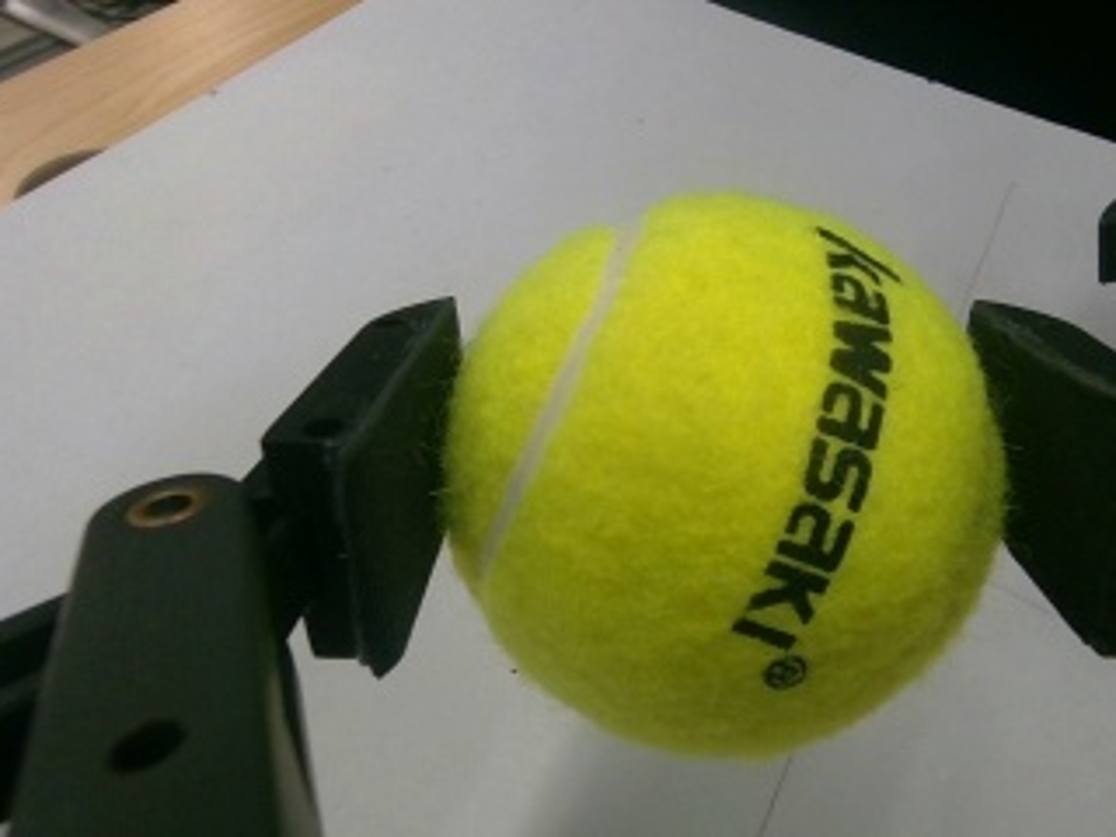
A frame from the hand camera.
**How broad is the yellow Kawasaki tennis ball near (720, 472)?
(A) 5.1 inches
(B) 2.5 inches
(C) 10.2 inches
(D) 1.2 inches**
B

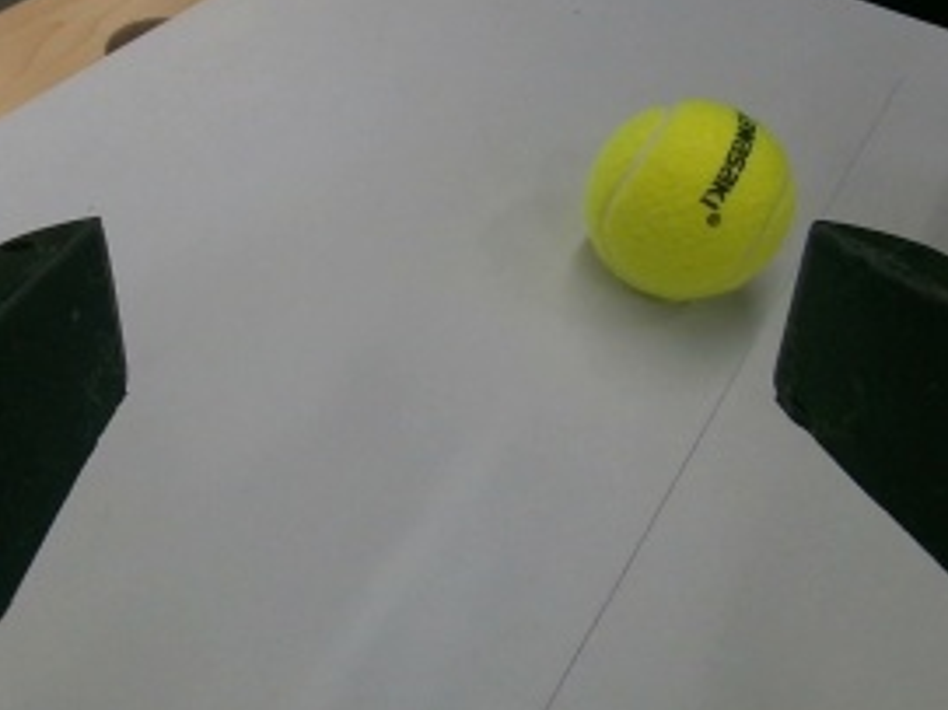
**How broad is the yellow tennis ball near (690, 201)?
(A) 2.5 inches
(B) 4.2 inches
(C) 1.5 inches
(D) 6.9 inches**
A

